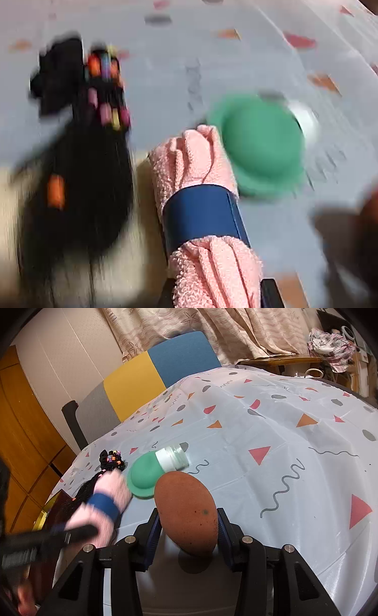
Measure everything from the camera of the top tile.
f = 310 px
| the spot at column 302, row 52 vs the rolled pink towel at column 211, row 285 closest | rolled pink towel at column 211, row 285 |
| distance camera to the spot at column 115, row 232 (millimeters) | 140 |
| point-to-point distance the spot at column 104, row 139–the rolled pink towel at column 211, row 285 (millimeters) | 84 |
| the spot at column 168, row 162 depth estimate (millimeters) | 152 |
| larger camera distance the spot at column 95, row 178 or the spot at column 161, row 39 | spot at column 161, row 39 |
